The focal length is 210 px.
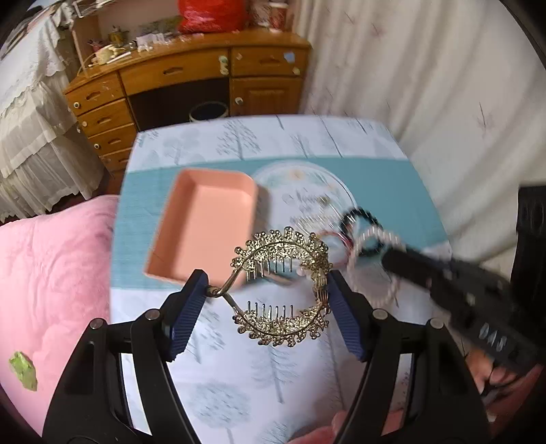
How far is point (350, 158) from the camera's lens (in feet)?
1.364

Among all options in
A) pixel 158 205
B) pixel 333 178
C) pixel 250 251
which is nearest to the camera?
pixel 250 251

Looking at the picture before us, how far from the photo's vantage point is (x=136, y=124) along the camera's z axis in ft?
2.758

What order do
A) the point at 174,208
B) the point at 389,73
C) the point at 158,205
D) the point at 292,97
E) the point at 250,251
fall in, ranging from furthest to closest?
the point at 292,97, the point at 389,73, the point at 158,205, the point at 174,208, the point at 250,251

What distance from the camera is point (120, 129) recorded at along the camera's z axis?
0.822 metres

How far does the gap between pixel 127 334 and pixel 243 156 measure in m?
0.367

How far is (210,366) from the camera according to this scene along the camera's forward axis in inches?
8.62

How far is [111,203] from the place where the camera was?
0.489m

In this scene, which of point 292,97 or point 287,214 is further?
point 292,97

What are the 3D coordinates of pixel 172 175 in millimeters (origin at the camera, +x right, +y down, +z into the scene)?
(-178, -72, 358)

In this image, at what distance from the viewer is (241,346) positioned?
0.238 m

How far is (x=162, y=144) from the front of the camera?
397 mm

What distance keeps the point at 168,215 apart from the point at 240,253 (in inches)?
8.30

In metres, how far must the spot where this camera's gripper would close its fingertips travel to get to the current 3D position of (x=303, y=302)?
0.175

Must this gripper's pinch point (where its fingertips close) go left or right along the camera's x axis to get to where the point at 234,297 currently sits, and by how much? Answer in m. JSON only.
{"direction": "left", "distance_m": 0.046}

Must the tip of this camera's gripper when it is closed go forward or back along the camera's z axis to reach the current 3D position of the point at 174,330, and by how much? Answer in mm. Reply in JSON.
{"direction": "back", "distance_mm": 60}

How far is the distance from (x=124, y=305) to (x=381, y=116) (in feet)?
2.586

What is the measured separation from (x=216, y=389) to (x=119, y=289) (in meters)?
0.206

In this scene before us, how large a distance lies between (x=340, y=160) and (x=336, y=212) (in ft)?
0.429

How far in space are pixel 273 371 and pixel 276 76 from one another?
1.022 m

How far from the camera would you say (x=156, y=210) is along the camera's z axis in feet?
1.053

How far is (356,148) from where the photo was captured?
435 millimetres

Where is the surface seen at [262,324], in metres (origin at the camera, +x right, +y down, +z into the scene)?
(-0.003, 0.066, 0.114)

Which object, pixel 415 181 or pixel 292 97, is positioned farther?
pixel 292 97

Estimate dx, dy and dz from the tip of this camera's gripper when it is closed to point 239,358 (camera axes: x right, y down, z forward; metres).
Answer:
(-0.038, 0.156, 0.098)

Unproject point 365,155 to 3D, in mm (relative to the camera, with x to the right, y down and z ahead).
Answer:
(221, -134, 428)

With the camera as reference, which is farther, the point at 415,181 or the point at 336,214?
the point at 415,181
